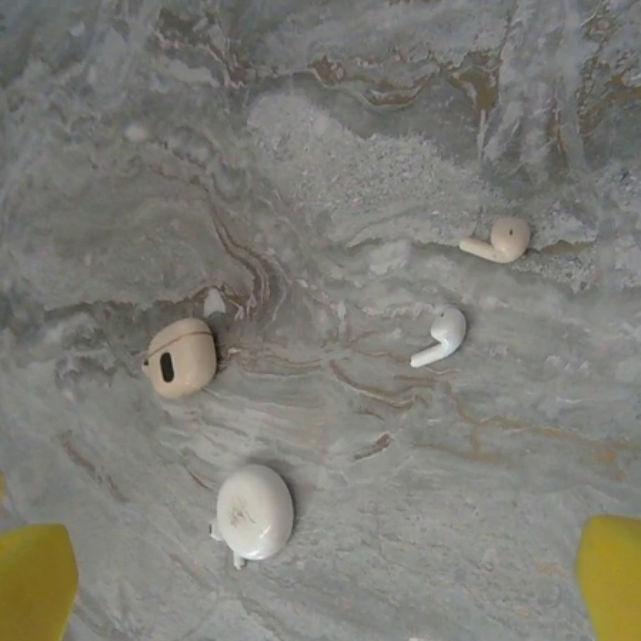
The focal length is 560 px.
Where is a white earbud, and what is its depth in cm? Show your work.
Pixel: (450, 327)
Endpoints: (429, 363), (459, 311)
Size in the image = sqrt((459 - 429)^2 + (363 - 311)^2) = 60 px
True size: about 2.7 cm
Distance from the camera = focal length * true size / size in the image = 560 * 2.7 / 60 = 25.2 cm
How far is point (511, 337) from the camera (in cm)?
22.9
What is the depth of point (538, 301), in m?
0.223
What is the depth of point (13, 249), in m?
0.583
